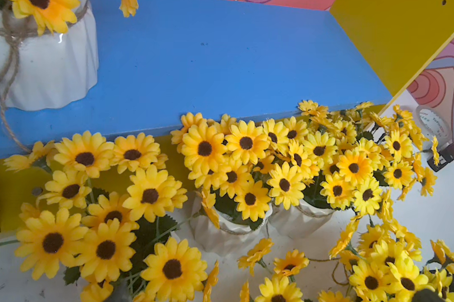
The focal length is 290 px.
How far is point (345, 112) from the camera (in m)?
0.414
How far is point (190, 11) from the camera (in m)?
0.367
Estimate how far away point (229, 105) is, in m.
0.301
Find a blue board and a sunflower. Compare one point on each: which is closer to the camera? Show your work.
Blue board: pixel (207, 56), depth ≈ 33.1 cm
Sunflower: pixel (52, 236), depth ≈ 17.0 cm
Compare the depths: 17.0 < 33.1
Closer to the camera: sunflower
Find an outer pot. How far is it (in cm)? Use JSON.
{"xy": [57, 75], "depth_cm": 21.0}
